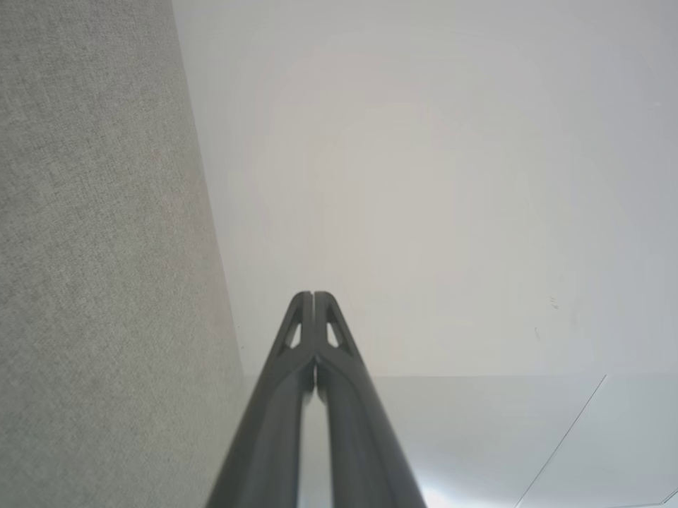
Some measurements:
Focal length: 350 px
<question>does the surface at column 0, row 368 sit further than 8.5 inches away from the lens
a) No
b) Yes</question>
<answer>a</answer>
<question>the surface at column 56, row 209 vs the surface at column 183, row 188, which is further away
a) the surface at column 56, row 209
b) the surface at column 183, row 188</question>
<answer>b</answer>
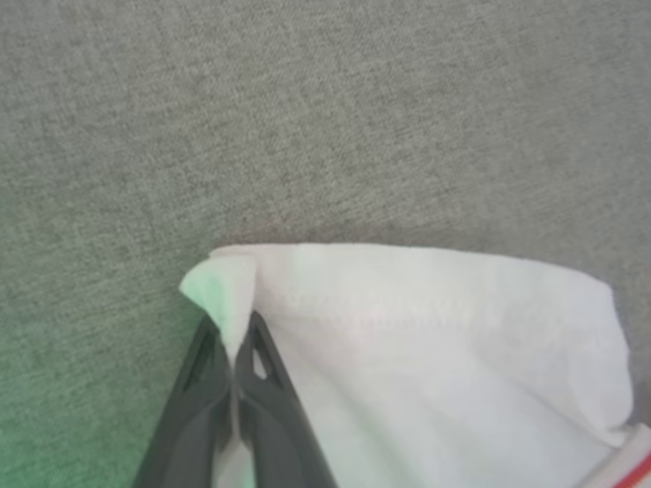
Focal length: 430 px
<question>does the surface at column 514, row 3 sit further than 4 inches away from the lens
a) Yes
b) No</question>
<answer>a</answer>
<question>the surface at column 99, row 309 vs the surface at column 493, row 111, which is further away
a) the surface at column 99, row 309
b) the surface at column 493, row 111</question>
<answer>b</answer>
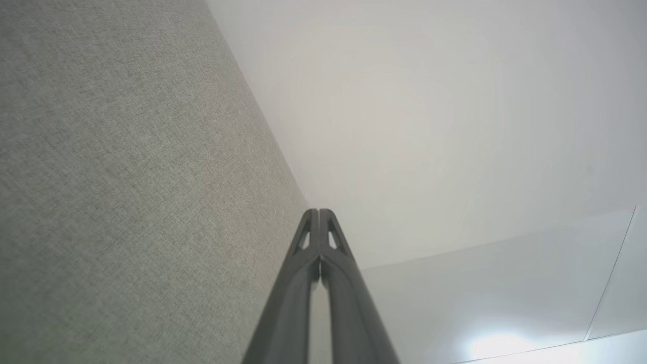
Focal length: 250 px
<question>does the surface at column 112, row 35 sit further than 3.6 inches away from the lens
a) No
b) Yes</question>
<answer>b</answer>
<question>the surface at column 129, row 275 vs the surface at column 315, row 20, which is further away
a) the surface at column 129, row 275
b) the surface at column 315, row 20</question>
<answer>b</answer>
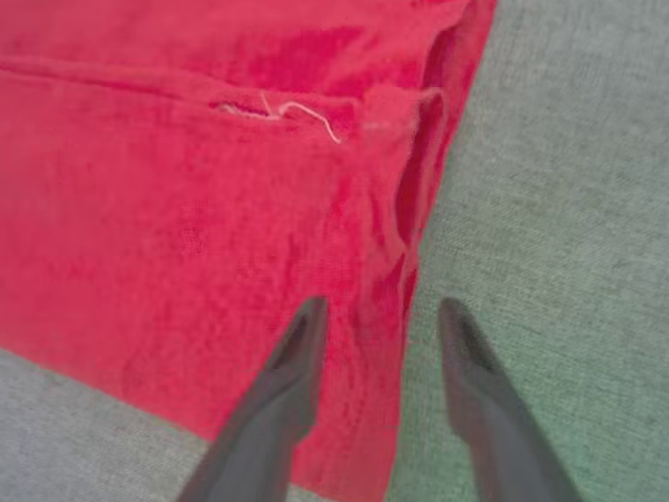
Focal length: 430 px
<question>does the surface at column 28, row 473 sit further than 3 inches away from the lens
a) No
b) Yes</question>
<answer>b</answer>
